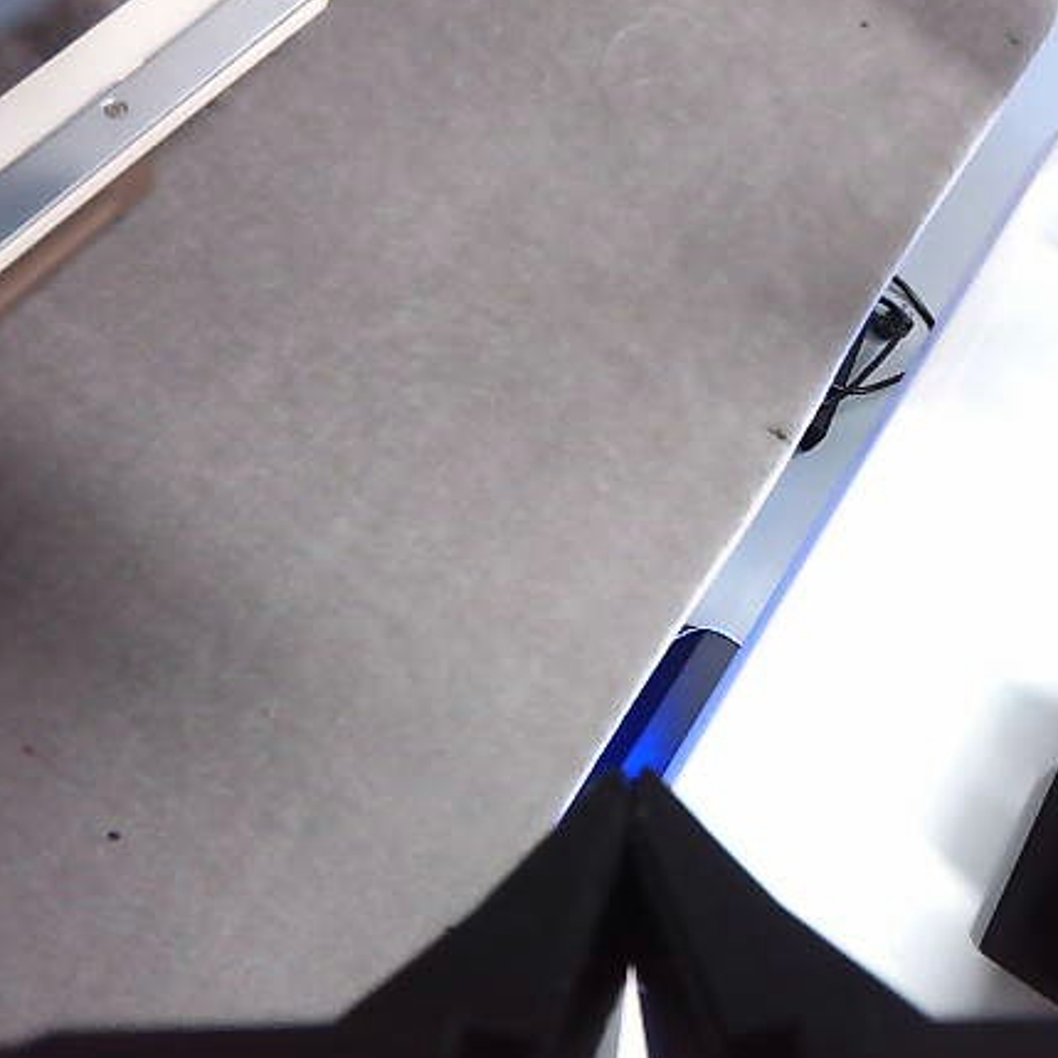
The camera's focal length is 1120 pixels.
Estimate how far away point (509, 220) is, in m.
0.429
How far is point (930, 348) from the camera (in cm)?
46.7
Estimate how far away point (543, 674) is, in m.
0.388
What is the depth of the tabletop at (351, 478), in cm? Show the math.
True span ≈ 24.2 cm
Edges: (112, 229), (599, 736)
Span in pixels = sqrt((599 - 112)^2 + (736 - 229)^2) = 703 px
Depth = focal length * true span / span in pixels = 1120 * 24.2 / 703 = 38.6 cm
